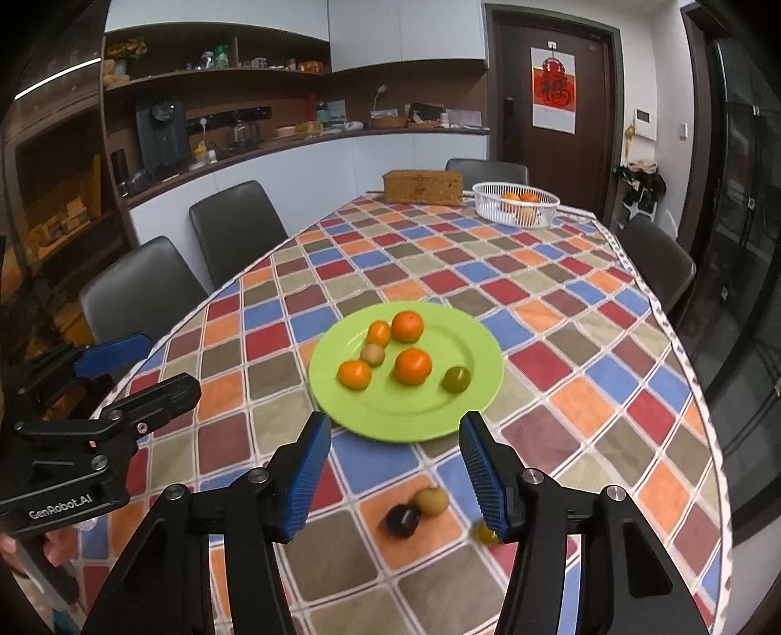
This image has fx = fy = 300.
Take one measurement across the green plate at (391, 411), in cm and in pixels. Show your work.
Physical size ≈ 21.6 cm
Edges: (309, 371), (503, 371)
Size in the image = 503 − 309 = 194 px
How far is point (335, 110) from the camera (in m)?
1.834
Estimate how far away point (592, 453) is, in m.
0.242
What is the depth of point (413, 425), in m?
0.276
